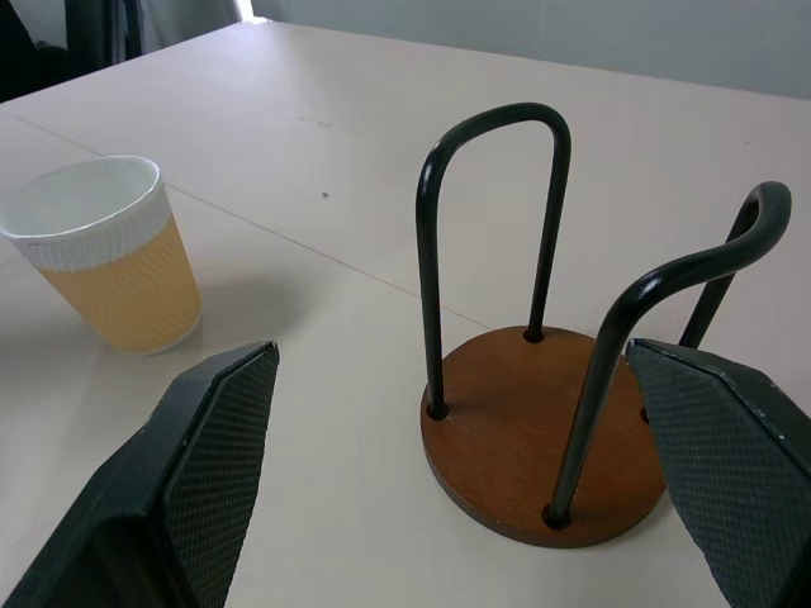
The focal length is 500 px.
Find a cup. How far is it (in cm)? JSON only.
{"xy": [122, 266], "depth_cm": 23.1}
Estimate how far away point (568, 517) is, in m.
0.178
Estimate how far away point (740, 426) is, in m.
0.069
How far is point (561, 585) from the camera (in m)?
0.171
